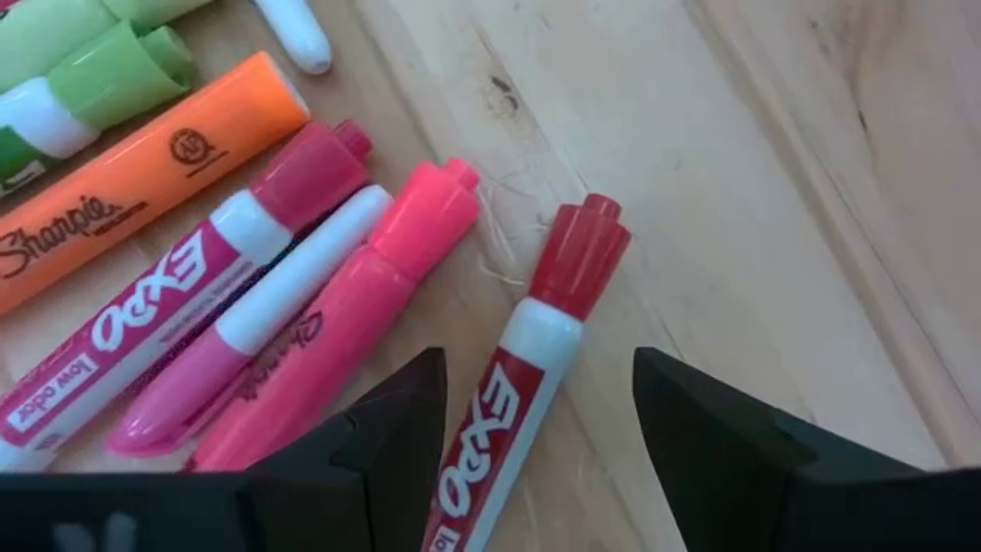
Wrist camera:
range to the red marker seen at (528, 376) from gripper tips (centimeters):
0.5
